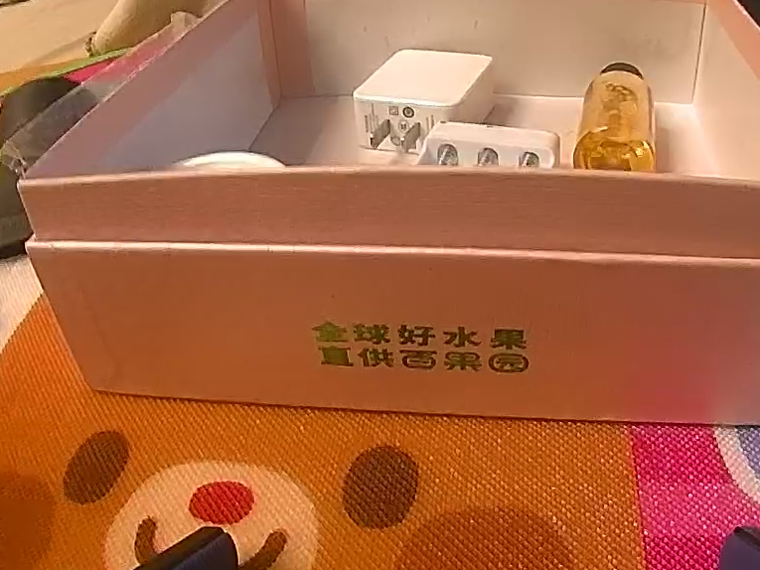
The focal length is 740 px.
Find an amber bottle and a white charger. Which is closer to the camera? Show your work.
Amber bottle: at (616, 122), depth ≈ 24.2 cm
White charger: at (425, 85), depth ≈ 27.2 cm
Compare the depths: 24.2 < 27.2
Closer to the camera: amber bottle
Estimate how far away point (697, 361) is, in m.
0.161
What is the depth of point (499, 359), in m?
0.164
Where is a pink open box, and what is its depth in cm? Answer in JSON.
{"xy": [446, 324], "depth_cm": 15.8}
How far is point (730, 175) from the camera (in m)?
0.247
